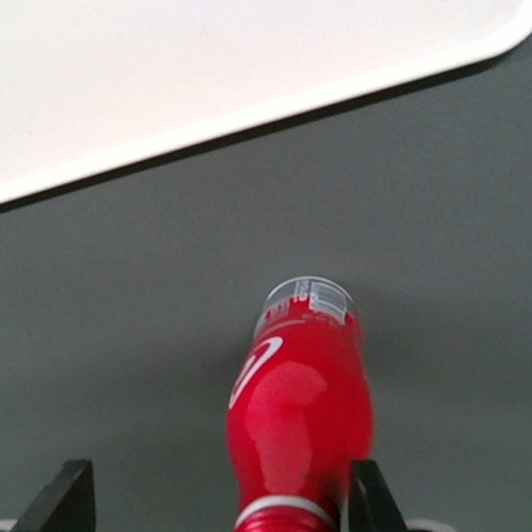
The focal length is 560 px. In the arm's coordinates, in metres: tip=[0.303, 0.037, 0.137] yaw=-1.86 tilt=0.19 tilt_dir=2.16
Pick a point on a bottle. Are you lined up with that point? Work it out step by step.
Bottle: at (302, 417)
Going straight down, the gripper lands at: (228, 433)
Gap right in the image ≈ 0.023 m
Gap up in the image ≈ 0.009 m
Image right, in the arm's axes = (cos(yaw), sin(yaw)) = (cos(-1.86), sin(-1.86)) = (-0.285, -0.958)
Image up, in the arm's axes = (-sin(yaw), cos(yaw)) = (0.958, -0.285)
Move = gap right × image right + gap up × image up = 0.023 × (-0.285, -0.958) + 0.009 × (0.958, -0.285) = (0.002, -0.025) m
Target = tip + move = (0.303, 0.037) + (0.002, -0.025) = (0.305, 0.012) m
Length of the move = √(0.002² + (-0.025)²) = 0.025 m
Lined up (within 0.02 m)? 0.025 ≥ 0.02, so no
